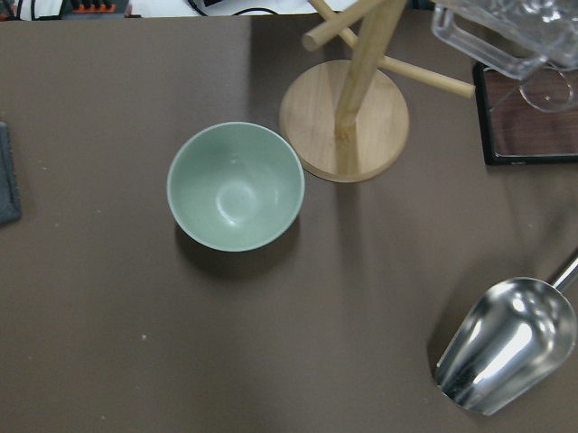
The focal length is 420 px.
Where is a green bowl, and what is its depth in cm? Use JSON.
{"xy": [236, 182], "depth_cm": 45.9}
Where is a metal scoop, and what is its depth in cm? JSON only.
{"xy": [517, 336], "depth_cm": 41.7}
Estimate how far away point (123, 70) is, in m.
0.495
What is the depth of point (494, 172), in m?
0.481
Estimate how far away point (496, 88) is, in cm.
49.8
